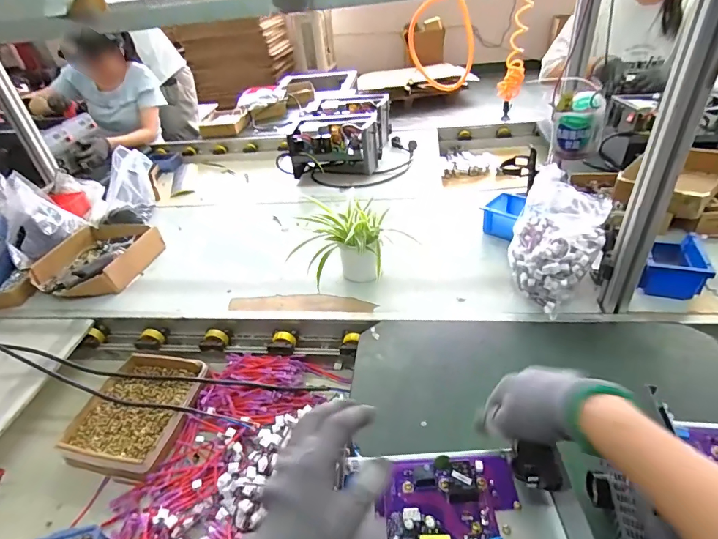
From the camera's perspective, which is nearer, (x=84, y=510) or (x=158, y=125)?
(x=84, y=510)

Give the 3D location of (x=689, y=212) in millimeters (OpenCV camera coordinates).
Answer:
(701, -120, 866)

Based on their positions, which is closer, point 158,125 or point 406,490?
point 406,490

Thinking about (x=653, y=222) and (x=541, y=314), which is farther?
(x=541, y=314)

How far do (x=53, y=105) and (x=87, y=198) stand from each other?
782mm

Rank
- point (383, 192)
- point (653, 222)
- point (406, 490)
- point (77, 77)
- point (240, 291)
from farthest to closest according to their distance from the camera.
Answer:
point (77, 77) → point (383, 192) → point (240, 291) → point (653, 222) → point (406, 490)

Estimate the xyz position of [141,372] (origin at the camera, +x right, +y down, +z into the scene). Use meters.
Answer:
(-0.443, 0.210, 0.832)

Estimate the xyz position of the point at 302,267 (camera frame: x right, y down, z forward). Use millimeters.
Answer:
(-122, -4, 881)

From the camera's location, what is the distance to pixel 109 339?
3.028 ft

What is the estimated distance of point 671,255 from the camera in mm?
827

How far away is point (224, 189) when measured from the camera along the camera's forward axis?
158.9 centimetres

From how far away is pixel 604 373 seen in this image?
61.9cm

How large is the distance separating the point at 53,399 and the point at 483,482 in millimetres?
859

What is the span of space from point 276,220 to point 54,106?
1290 millimetres

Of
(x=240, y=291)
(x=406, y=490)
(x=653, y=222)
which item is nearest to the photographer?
(x=406, y=490)

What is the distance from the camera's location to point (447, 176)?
144.9 cm

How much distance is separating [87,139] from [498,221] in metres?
1.646

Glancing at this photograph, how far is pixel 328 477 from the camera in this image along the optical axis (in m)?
0.314

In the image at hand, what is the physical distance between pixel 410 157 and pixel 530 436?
3.955 feet

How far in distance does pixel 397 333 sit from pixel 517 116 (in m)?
1.289

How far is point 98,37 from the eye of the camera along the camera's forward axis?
5.087ft

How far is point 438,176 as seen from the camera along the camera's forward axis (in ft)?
4.458

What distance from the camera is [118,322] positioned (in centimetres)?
93.7
